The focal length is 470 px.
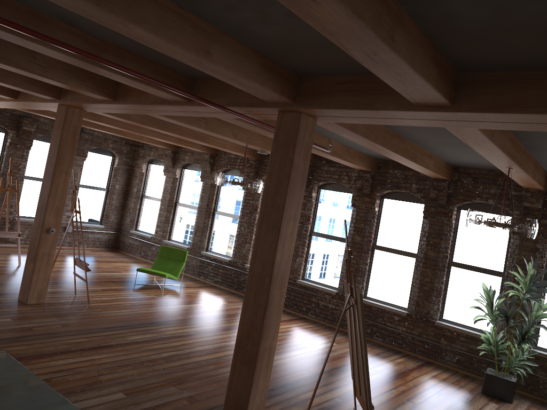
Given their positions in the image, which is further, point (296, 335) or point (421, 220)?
point (421, 220)

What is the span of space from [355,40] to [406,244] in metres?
6.85

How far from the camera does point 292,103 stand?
175 inches

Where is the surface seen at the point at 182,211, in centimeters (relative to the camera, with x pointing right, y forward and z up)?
(-241, 1262, -76)

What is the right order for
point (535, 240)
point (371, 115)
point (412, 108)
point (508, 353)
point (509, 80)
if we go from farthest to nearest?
point (535, 240) → point (508, 353) → point (371, 115) → point (412, 108) → point (509, 80)

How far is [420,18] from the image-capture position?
9.14 feet

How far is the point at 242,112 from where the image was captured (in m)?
5.19

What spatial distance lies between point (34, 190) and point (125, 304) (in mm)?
5499

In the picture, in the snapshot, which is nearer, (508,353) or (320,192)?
(508,353)

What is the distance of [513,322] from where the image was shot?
6.82 meters

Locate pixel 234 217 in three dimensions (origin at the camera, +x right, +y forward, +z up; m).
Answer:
(-0.94, 11.47, -0.83)

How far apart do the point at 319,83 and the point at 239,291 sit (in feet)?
24.4

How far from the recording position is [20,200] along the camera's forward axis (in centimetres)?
1175

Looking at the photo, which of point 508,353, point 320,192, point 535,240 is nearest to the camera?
point 508,353

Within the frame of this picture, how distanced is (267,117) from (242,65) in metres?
1.36

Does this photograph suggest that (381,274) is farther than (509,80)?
Yes

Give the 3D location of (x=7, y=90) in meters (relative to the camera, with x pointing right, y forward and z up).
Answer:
(-4.45, 7.93, 1.55)

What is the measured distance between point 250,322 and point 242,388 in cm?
61

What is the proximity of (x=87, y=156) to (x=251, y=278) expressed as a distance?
9882 mm

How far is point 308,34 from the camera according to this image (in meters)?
3.37

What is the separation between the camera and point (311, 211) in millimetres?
10090

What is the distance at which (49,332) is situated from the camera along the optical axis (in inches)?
241

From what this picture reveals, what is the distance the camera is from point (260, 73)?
4.02 meters
